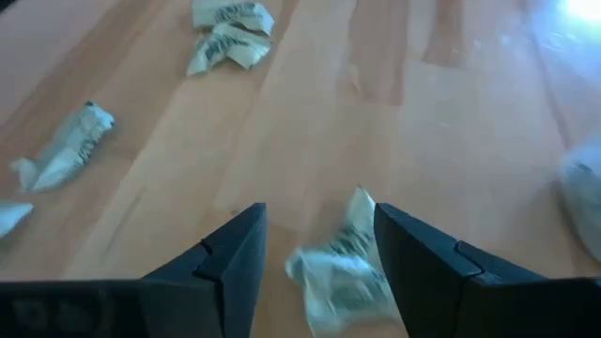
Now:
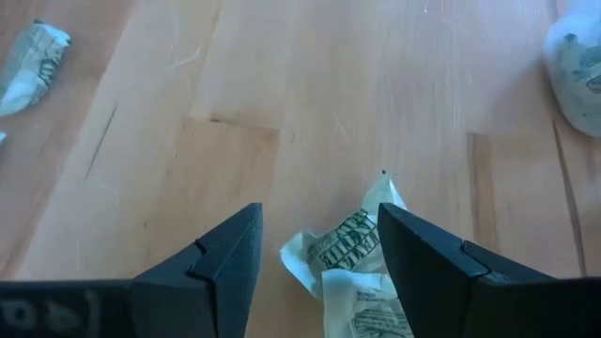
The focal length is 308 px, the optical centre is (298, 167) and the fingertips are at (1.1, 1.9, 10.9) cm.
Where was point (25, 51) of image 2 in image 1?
[73, 130]
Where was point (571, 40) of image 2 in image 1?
[588, 172]
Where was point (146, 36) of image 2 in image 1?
[184, 123]
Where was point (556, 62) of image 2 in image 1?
[574, 192]
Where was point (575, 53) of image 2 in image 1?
[593, 186]
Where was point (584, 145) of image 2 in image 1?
out of view
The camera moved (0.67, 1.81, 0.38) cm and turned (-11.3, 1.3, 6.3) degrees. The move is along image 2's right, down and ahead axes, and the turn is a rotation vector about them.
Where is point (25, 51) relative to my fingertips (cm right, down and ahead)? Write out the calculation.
Match in image 1: (73, 130)
Lens distortion: small
Corrected for the turn = (73, 130) rotated by (11.3, -1.3, -6.3) degrees = (47, 92)
Parallax in y = 92 - 51 = 41 px
Pixels from centre = 92 - 167 = -75 px
Depth = (focal length · move down - pixels from centre · move ahead) / parallax = (308 · 1.81 - (-75) · 0.38) / 41 = (557.48 - (-28.5)) / 41 = 585.98 / 41 = 14.3 cm
Right of the camera ≈ -12.8 cm
Down from the camera ≈ -5.5 cm
From the fingertips = (right, down, depth) - fingertips = (-12.8, -5.5, 14.3) - (1.1, 1.9, 10.9) = (-13.9, -7.4, 3.4) cm
If I closed now, would that point be between the fingertips? no
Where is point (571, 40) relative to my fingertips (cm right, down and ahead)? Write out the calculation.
Match in image 1: (588, 172)
Lens distortion: small
Corrected for the turn = (588, 172) rotated by (11.3, -1.3, -6.3) degrees = (578, 79)
Parallax in y = 79 - 40 = 39 px
Pixels from centre = 79 - 167 = -88 px
Depth = (focal length · move down - pixels from centre · move ahead) / parallax = (308 · 1.81 - (-88) · 0.38) / 39 = (557.48 - (-33.44)) / 39 = 590.92 / 39 = 15.2 cm
Right of the camera ≈ 13.7 cm
Down from the camera ≈ -6.3 cm
From the fingertips = (right, down, depth) - fingertips = (13.7, -6.3, 15.2) - (1.1, 1.9, 10.9) = (12.6, -8.2, 4.3) cm
If I closed now, would that point be between the fingertips? no
